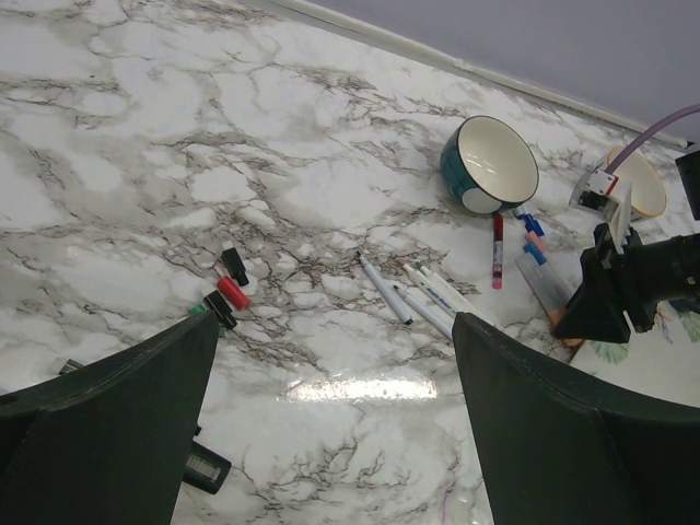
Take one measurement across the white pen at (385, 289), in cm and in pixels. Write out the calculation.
True size ≈ 8.7 cm
Edges: (357, 251), (410, 323)
Size in the image = √((410 - 357)² + (323 - 251)²) = 89 px
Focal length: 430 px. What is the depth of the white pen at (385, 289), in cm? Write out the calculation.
Distance = focal length × true size / size in the image = 430 × 8.7 / 89 = 42.0 cm
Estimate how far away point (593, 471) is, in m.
0.064
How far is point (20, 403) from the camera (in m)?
0.073
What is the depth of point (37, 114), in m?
0.358
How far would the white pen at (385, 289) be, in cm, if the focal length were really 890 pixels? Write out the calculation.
Distance = focal length × true size / size in the image = 890 × 8.7 / 89 = 87.0 cm
